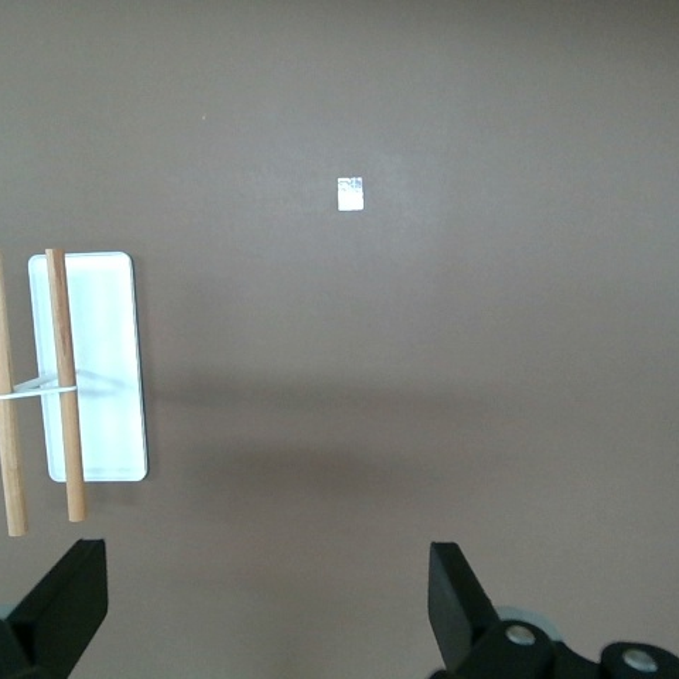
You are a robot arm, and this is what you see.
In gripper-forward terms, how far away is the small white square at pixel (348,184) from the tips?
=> 38.5 cm.
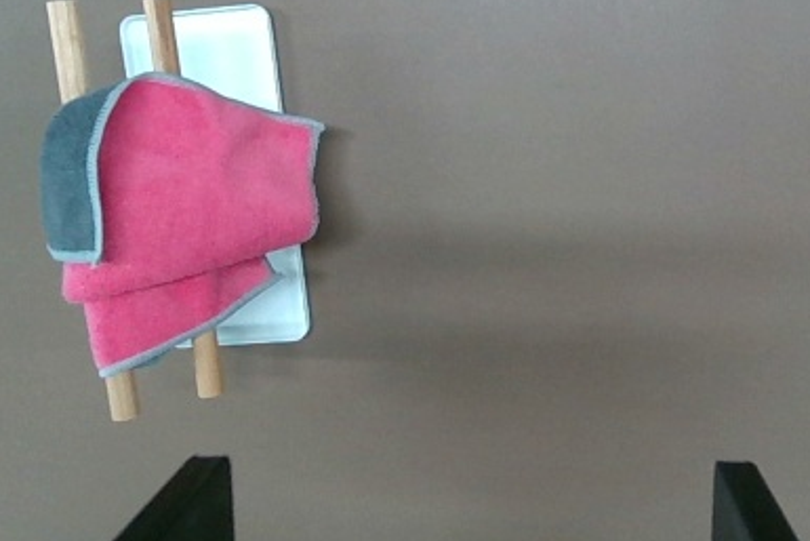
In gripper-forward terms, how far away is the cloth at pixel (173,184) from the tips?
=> 29.5 cm.
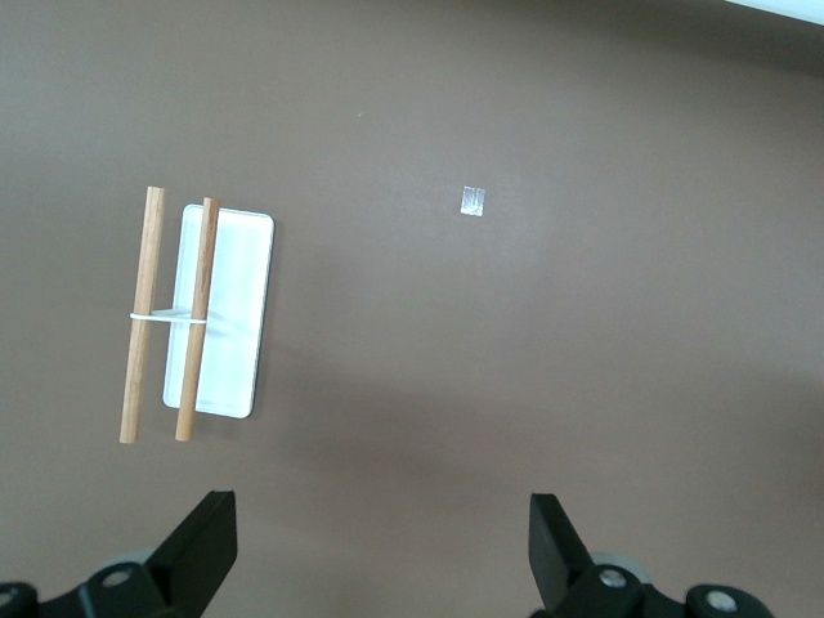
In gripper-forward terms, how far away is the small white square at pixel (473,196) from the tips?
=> 41.1 cm.
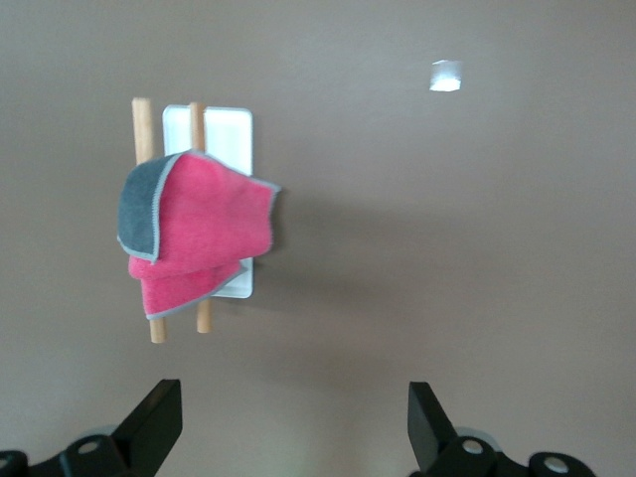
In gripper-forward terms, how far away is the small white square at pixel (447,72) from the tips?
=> 28.7 cm.
